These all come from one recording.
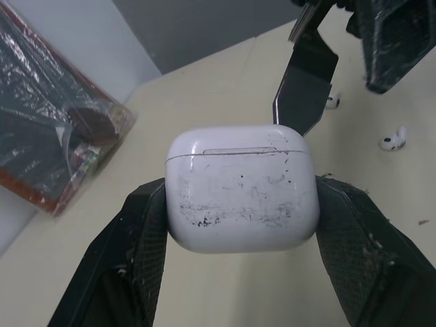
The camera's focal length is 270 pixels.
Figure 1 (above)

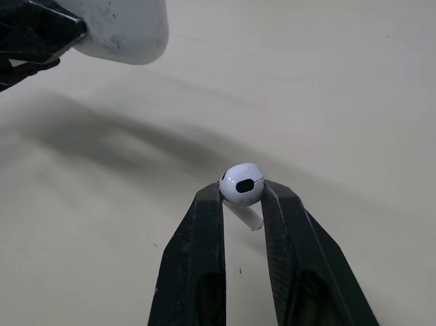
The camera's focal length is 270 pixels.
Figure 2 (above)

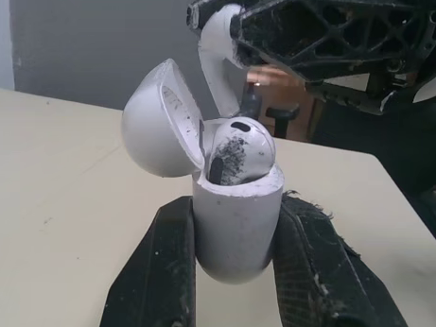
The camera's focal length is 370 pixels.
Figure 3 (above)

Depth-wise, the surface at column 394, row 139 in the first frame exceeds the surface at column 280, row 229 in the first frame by 5.4 inches.
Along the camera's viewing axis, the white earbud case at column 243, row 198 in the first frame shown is 3.2 inches out.
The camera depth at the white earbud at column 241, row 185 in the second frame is 3.7 inches.
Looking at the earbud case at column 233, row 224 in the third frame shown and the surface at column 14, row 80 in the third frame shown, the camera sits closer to the earbud case at column 233, row 224 in the third frame shown.
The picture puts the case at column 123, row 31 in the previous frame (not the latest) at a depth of 4.4 inches.
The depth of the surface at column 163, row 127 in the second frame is 9.0 inches.
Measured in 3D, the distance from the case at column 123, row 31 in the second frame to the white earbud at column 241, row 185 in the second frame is 3.2 inches.
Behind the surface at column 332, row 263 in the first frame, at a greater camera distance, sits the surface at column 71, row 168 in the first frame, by 15.8 inches.
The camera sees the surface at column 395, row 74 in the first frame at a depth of 3.1 inches.
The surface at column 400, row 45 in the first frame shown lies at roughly 3.0 inches from the camera.
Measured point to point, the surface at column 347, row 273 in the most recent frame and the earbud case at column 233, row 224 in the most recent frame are 0.9 inches apart.
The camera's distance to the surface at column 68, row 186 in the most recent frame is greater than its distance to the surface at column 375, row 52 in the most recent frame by 10.4 inches.
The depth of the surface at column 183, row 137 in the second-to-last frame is 8.5 inches.
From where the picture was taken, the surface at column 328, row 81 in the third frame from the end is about 5.8 inches away.
